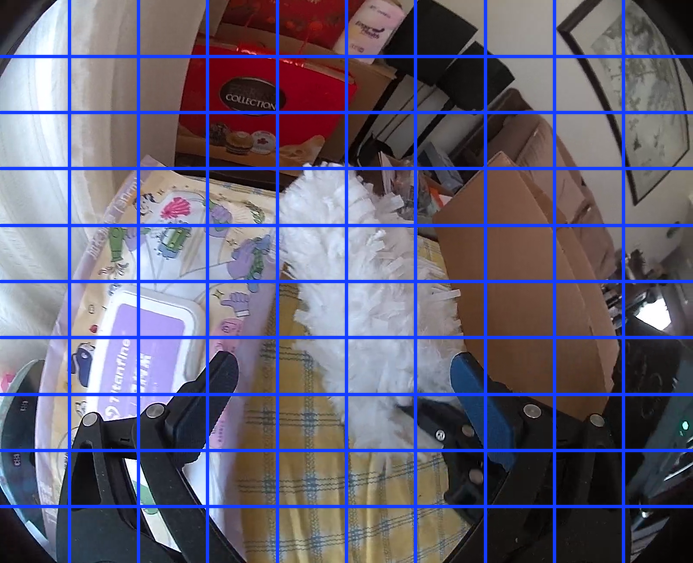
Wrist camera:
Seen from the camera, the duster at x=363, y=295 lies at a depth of 0.144 m.
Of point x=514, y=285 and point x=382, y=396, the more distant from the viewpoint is point x=514, y=285.
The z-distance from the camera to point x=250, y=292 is 0.153 m.
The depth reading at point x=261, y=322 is 0.152 m.
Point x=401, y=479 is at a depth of 0.165 m.
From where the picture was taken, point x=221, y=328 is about 0.130 m away.
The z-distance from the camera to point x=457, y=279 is 0.298 m.
